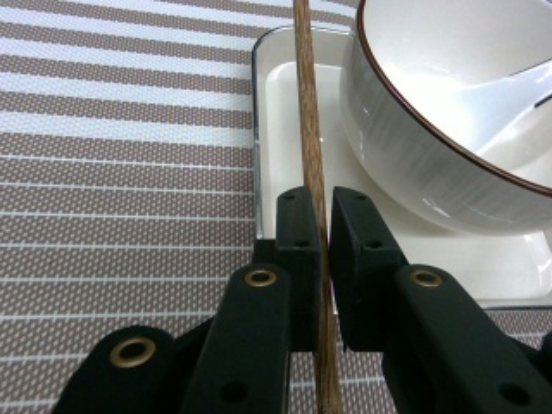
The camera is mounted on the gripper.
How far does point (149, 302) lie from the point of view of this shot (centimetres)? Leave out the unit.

13.2

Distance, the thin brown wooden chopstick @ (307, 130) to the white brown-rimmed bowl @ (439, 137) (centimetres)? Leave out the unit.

4.0

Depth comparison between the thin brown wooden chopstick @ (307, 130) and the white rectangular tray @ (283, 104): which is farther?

white rectangular tray

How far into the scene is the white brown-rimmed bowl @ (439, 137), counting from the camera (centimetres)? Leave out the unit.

10.4

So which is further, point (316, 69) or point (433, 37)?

point (316, 69)

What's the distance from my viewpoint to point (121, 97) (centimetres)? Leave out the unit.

17.4

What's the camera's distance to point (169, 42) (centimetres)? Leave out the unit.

19.8

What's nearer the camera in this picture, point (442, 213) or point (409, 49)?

point (442, 213)

